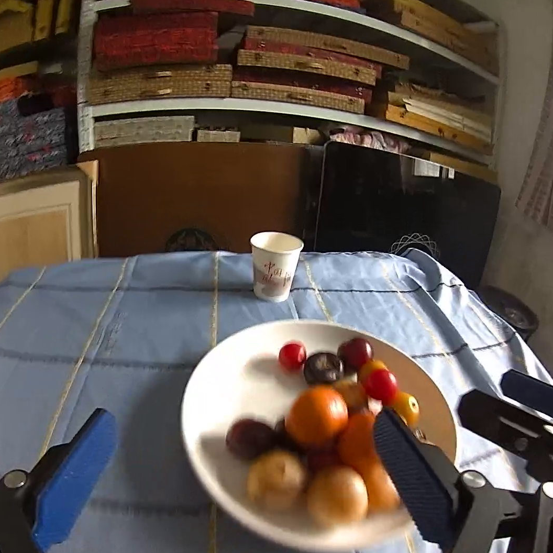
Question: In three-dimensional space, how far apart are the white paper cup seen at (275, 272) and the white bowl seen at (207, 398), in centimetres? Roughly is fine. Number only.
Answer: 22

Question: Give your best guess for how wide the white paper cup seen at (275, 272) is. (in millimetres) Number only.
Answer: 63

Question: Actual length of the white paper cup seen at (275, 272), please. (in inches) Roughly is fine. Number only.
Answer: 4

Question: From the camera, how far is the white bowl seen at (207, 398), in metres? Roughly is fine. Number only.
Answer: 0.29

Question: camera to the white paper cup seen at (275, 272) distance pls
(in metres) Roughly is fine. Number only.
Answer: 0.44

